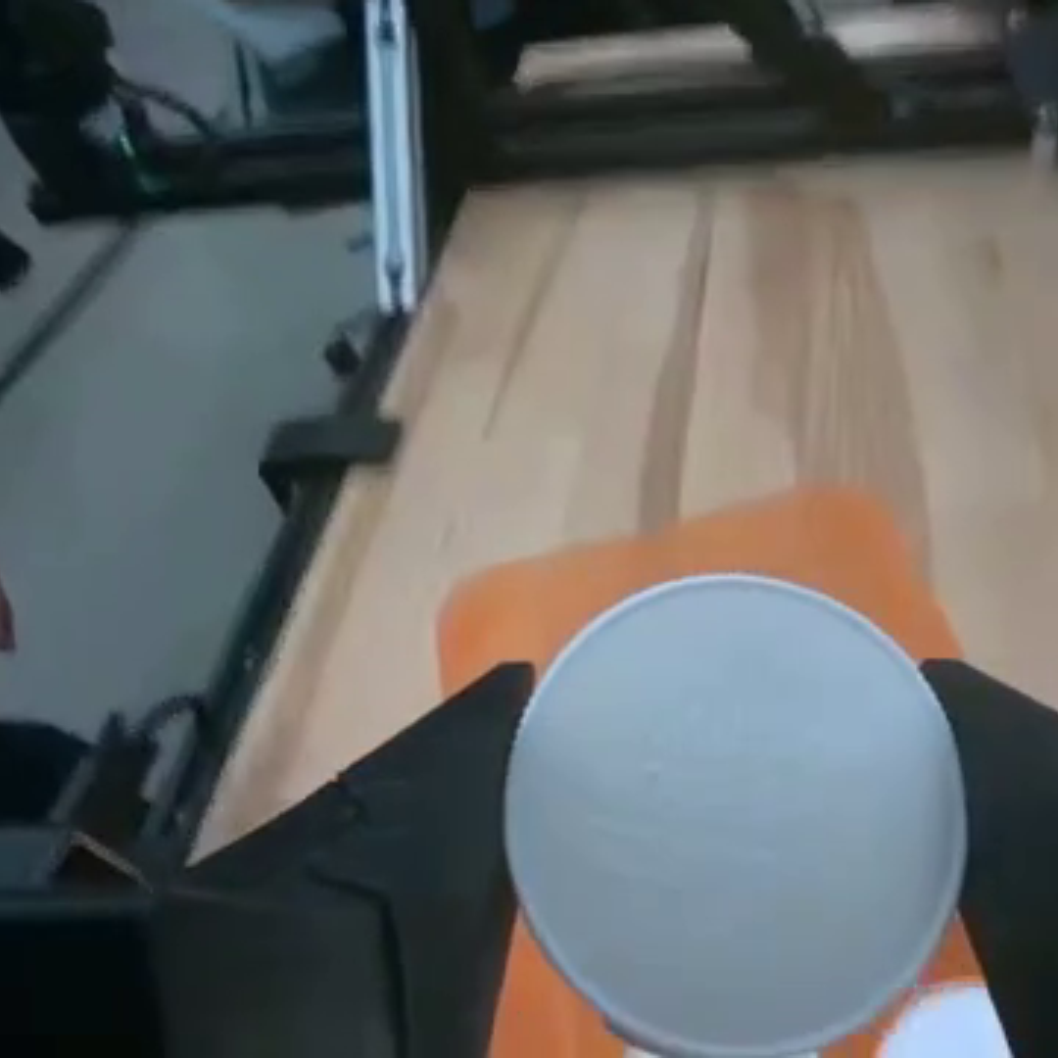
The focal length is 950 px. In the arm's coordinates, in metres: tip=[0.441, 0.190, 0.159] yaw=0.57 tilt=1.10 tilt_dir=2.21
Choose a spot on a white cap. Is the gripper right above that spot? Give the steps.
White cap: pixel (736, 818)
Spot straight below the gripper: (729, 694)
Gap right in the picture ≈ 0.000 m
Gap up in the picture ≈ -0.021 m
Picture right, in the arm's axes = (cos(yaw), sin(yaw)) = (cos(0.57), sin(0.57)) = (0.842, 0.540)
Picture up, in the arm's axes = (-sin(yaw), cos(yaw)) = (-0.540, 0.842)
Move = gap right * picture right + gap up * picture up = 0.000 * (0.842, 0.540) + (-0.021) * (-0.540, 0.842) = (0.011, -0.018) m
New position = tip + move = (0.441, 0.190) + (0.011, -0.018) = (0.452, 0.172) m
Length of the move = sqrt(0.011^2 + (-0.018)^2) = 0.021 m
Lined up (within 0.02 m)? 0.021 >= 0.02, so no
